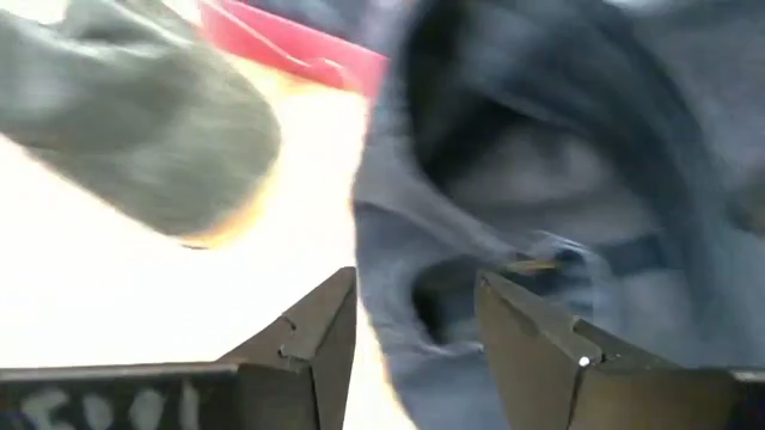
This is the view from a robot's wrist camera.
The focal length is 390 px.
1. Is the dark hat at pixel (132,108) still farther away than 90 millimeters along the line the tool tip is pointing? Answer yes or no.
yes
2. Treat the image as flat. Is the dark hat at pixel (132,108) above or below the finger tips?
The dark hat at pixel (132,108) appears above the finger tips in the image.
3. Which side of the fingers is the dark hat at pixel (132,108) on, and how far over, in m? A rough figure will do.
Roughly 0.17 meters left.
